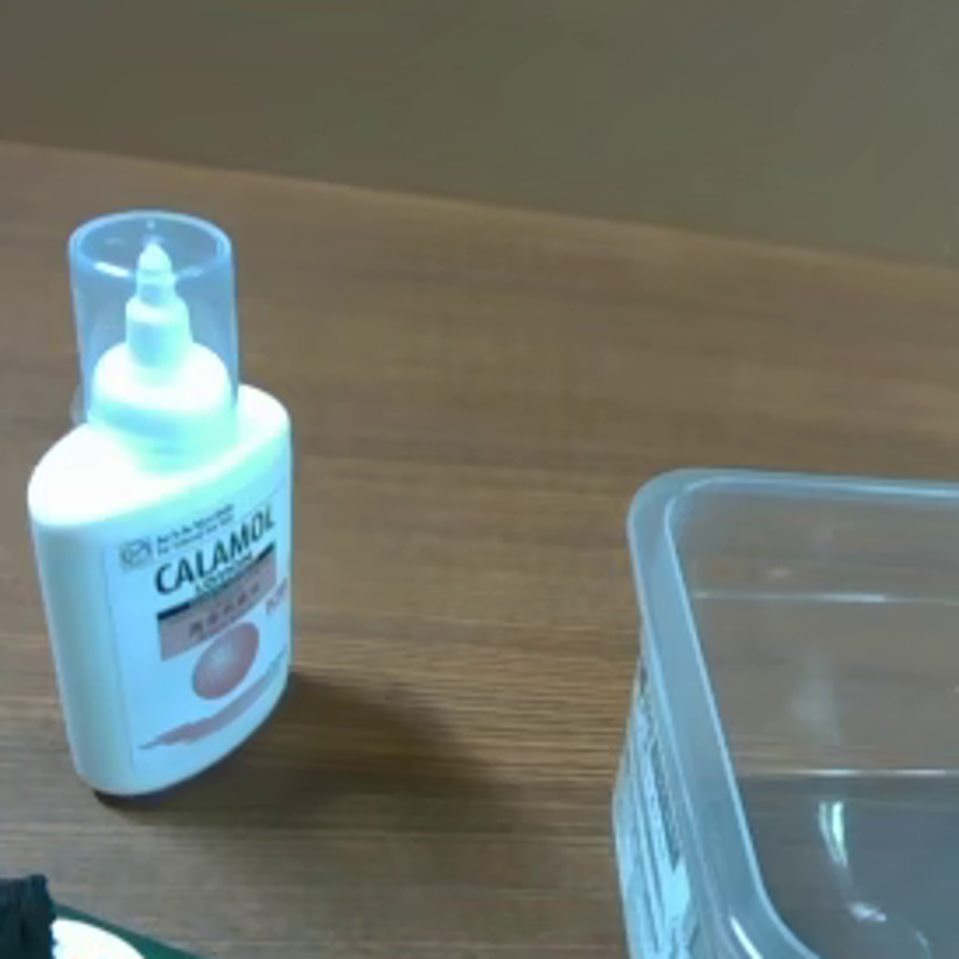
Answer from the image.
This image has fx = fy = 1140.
**Any idea how wide the white Calamol bottle near x=162, y=484 is?**
5.7 centimetres.

**Give the depth of the white Calamol bottle near x=162, y=484 relative to the camera.**
22.9 centimetres.

